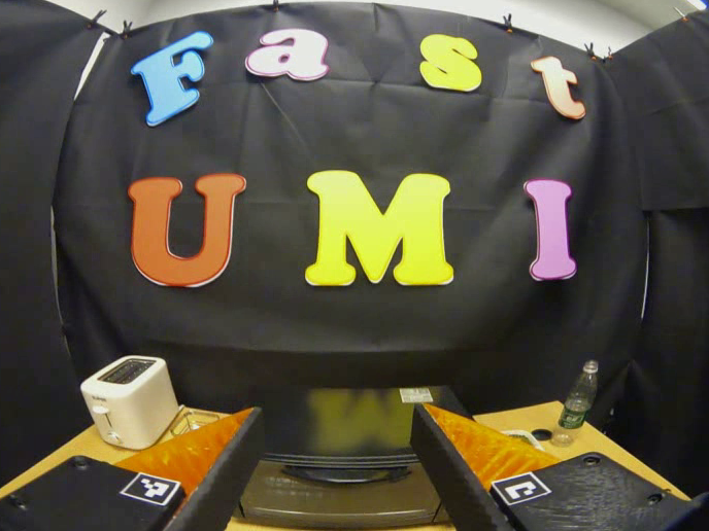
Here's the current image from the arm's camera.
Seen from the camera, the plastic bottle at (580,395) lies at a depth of 441 mm.
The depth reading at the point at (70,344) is 594 mm.
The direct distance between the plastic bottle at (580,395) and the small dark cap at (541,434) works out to 144 mm.
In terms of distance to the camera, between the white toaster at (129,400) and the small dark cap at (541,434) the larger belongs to the small dark cap.
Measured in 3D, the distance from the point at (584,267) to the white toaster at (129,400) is 1067 mm.
